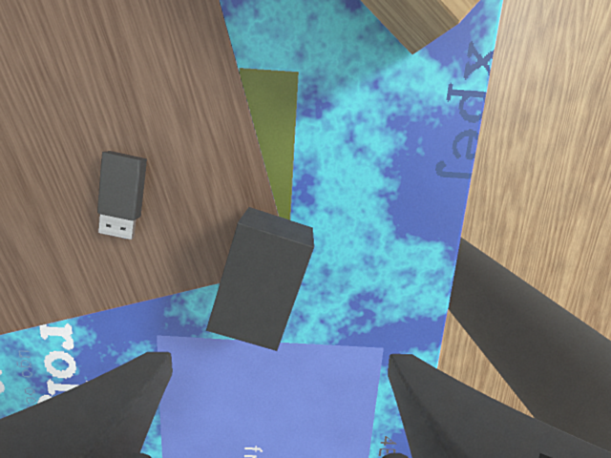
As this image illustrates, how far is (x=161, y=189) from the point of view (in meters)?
0.162

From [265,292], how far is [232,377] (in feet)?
0.236

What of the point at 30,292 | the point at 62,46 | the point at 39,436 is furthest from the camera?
the point at 30,292

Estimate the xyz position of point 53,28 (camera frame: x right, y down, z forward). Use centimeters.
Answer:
(-9.8, -7.8, 14.6)

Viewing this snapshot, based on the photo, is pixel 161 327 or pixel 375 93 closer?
pixel 375 93

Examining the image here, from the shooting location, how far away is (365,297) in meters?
0.178

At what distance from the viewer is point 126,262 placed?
17.1 cm

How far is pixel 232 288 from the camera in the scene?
0.143 metres

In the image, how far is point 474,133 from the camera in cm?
15.8

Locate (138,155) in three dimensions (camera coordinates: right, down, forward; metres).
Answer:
(-0.071, -0.031, 0.159)

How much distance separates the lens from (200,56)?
0.149 meters

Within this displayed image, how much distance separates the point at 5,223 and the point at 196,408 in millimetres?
126

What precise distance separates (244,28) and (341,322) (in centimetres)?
13.6

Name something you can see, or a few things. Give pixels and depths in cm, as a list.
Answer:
- block (261, 279): 14.2 cm
- plug (120, 193): 15.5 cm

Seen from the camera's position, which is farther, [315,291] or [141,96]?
[315,291]

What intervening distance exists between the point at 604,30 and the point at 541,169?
338 millimetres

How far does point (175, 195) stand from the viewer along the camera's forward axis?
16.3 centimetres

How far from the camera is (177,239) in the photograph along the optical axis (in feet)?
0.552
